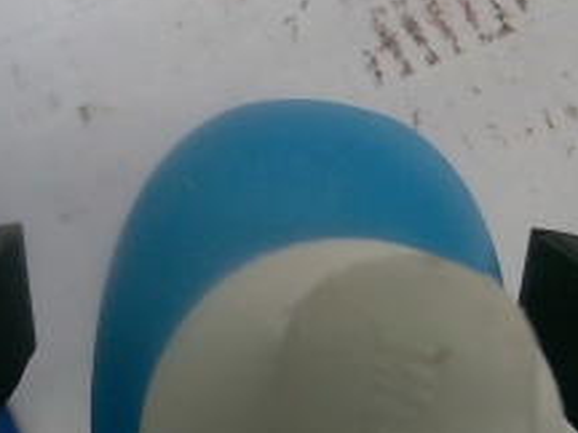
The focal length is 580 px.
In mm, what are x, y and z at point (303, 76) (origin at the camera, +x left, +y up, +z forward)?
(-5, 56, 236)

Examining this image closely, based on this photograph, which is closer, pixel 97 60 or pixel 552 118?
pixel 97 60

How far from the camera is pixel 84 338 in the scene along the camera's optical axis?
22.3 cm

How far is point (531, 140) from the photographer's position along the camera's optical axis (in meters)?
0.246

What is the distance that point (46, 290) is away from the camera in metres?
0.222

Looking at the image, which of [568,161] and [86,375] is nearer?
[86,375]

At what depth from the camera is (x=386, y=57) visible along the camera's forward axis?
240 millimetres

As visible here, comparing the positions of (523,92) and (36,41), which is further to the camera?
(523,92)

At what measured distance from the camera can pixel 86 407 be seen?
0.222 meters

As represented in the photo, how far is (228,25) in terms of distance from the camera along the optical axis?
0.233 m

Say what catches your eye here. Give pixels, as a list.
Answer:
- cap [375,386]

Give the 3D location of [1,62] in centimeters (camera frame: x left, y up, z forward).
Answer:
(11.6, 6.2, 22.2)

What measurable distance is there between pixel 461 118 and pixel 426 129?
1.5 centimetres

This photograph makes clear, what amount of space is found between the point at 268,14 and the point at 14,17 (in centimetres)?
10.3

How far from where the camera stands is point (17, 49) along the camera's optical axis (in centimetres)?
22.3

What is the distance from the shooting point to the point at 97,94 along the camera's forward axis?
22.6cm

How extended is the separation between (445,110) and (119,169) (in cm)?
13.3

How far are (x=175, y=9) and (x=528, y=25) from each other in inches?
5.61
